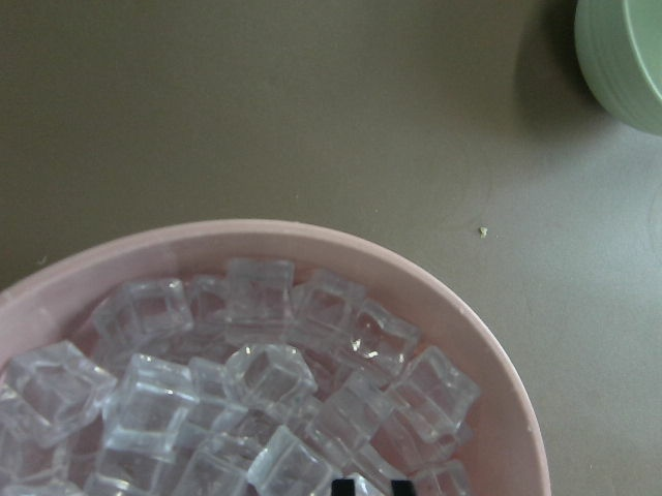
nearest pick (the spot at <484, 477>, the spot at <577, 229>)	the spot at <484, 477>
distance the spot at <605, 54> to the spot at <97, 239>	26.8 cm
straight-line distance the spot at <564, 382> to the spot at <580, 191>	11.9 cm
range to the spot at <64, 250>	19.7 cm
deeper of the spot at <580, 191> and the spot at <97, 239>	the spot at <580, 191>
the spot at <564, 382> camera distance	29.1 cm
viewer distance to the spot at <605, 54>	25.2 cm
